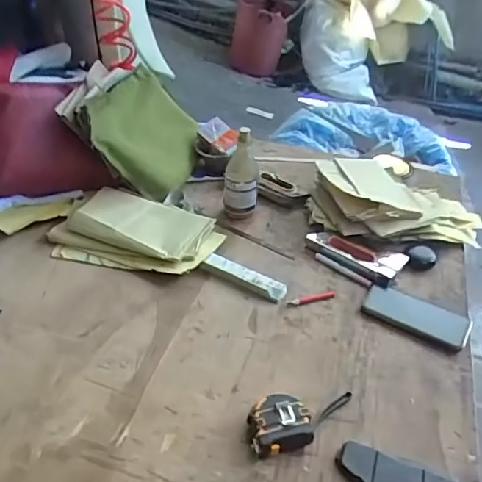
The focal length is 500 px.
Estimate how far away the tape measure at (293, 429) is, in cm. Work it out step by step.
Endpoints: (246, 421), (352, 395)
True span ≈ 14.4 cm
Apparent span = √((352 − 246)² + (421 − 395)²) = 109 px
Depth = focal length × true span / apparent span = 500 × 14.4 / 109 = 66.1 cm
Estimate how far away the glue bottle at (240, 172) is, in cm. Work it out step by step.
Endpoints: (244, 126), (238, 218)
True span ≈ 18.3 cm
Apparent span = √((244 − 238)² + (218 − 126)²) = 92 px
Depth = focal length × true span / apparent span = 500 × 18.3 / 92 = 99.5 cm
